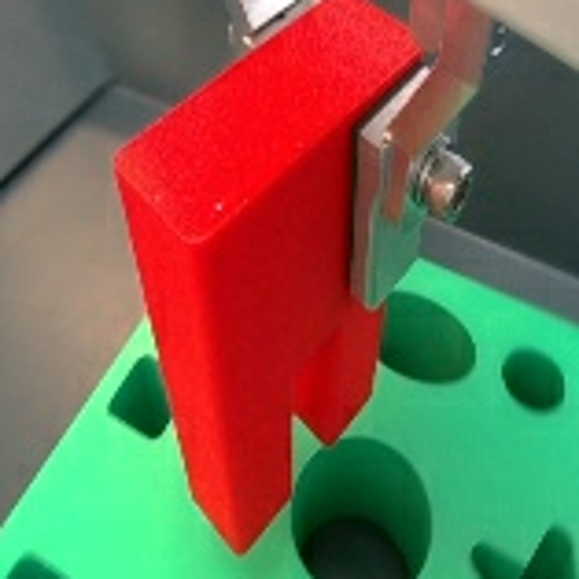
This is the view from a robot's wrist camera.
**As seen in the photo, which lies farther from the camera: the surface at (79, 547) or the peg at (267, 282)?**
surface at (79, 547)

**what is distance of the surface at (259, 94) to the camera
Answer in cm.**
11.5

**Is the surface at (35, 499) less than 30 centimetres from the camera?**
yes

**What depth does the camera see the surface at (352, 186) at (cm)?**
12.2

**distance camera the surface at (293, 532)
Answer in cm.**
21.9

**For this image, determine the depth of the surface at (219, 27). Answer in cm.**
40.0

